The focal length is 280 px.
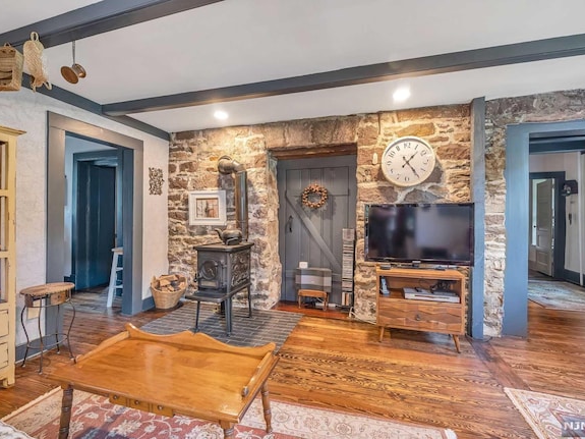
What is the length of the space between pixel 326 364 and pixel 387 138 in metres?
2.48

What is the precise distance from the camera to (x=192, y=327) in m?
3.10

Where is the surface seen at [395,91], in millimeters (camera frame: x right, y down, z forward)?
(1001, -1251, 2728)

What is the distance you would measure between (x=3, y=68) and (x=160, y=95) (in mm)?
1278

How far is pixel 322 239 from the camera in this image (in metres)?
3.95

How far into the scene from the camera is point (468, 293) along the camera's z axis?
3.00 m

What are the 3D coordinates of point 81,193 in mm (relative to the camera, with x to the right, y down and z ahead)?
(-3534, -443, 4580)

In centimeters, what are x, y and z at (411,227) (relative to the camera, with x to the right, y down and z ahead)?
(123, 8, 290)

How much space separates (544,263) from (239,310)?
6499 mm

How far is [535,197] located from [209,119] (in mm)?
7455

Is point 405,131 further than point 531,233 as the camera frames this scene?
No

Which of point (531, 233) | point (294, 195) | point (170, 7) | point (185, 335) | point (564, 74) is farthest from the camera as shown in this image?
point (531, 233)

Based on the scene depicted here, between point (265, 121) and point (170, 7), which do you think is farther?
point (265, 121)

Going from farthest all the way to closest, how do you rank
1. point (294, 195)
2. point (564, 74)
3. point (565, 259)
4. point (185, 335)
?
point (565, 259)
point (294, 195)
point (564, 74)
point (185, 335)

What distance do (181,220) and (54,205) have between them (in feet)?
5.21

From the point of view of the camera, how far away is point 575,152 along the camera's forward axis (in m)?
5.07

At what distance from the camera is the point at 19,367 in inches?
87.8

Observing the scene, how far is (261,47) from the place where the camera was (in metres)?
2.04

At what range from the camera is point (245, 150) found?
148 inches

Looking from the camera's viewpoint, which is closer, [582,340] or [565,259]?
[582,340]

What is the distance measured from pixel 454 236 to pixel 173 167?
147 inches

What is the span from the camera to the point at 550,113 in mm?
2826

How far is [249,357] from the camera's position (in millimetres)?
1600
